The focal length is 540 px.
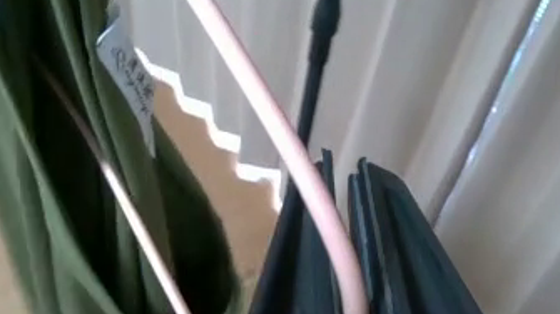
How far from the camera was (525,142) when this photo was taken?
778 mm

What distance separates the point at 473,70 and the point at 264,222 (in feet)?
2.388

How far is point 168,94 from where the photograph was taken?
165.3 centimetres

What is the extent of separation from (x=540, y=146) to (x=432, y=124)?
0.187 metres

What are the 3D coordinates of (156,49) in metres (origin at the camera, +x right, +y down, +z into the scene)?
(-0.341, -0.297, 1.557)

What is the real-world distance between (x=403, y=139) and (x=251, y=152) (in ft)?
1.843

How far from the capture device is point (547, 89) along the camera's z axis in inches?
27.94

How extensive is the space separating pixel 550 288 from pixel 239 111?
2.714ft

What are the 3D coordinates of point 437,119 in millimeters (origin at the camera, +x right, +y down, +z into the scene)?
(262, -62, 902)

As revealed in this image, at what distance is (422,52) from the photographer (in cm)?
82.8

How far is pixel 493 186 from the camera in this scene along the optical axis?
85.4 cm

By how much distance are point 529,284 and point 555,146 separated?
0.270 metres

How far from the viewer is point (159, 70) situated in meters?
1.605

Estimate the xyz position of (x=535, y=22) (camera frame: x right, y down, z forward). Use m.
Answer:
(0.331, -0.174, 0.703)

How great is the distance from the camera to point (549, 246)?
2.766 ft

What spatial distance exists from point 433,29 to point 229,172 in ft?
2.657

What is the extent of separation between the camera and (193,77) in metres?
1.463

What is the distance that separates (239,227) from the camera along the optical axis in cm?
137.3
